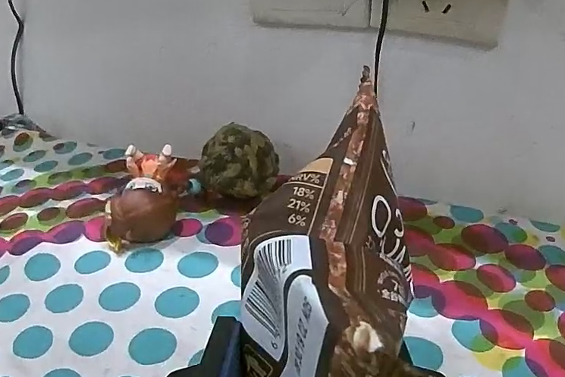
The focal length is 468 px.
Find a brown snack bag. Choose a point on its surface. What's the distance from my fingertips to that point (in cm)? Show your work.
Where the fingertips would meet: at (309, 341), depth ≈ 12.9 cm
Brown snack bag: at (345, 273), depth ≈ 9.1 cm
Ahead = object depth - fingertip depth = 9.1 - 12.9 = -3.8 cm
Right of the fingertips ≈ 0.7 cm
Down from the fingertips ≈ -2.5 cm
Distance = √(ahead² + right² + down²) = √((-3.8)² + 0.7² + (-2.5)²) = 4.6 cm
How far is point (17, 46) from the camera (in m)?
0.411
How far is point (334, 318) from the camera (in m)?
0.080
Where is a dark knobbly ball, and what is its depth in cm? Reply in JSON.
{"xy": [240, 160], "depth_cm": 30.3}
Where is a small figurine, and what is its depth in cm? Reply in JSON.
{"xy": [148, 206], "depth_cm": 27.0}
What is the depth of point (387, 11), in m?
0.272
